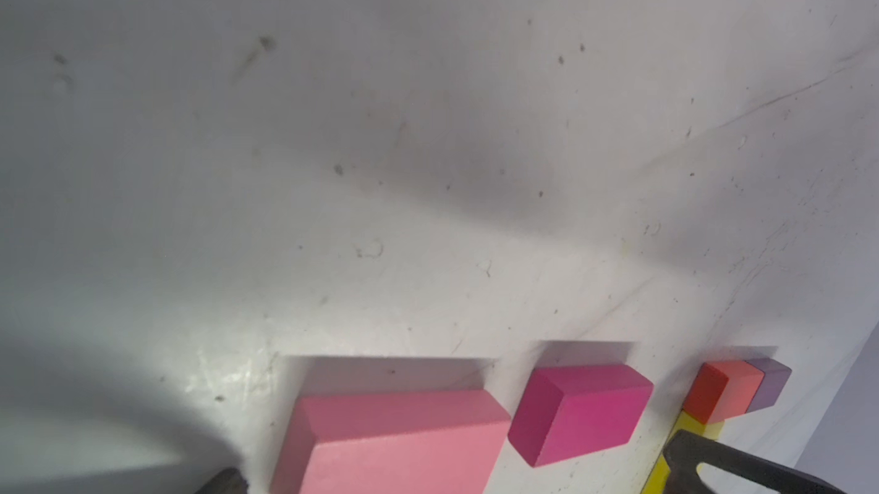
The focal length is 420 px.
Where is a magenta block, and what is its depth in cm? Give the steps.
Location: (582, 405)
Edges: (578, 367), (582, 454)
Size in pixels = sqrt((582 - 578)**2 + (454 - 367)**2) = 87 px
True size ~ 3.1 cm
Depth = focal length * true size / size in pixels = 420 * 3.1 / 87 = 15.0 cm
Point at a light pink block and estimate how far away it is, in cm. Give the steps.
Location: (384, 459)
Edges: (273, 478), (509, 419)
Size in pixels = sqrt((509 - 273)**2 + (478 - 419)**2) = 243 px
True size ~ 6.3 cm
Depth = focal length * true size / size in pixels = 420 * 6.3 / 243 = 10.9 cm
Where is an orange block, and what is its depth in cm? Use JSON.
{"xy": [726, 381], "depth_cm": 22.5}
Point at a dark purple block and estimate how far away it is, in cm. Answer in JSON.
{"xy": [776, 372], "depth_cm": 27.4}
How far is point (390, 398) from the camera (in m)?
0.111
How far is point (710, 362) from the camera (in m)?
0.239
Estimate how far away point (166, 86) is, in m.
0.065
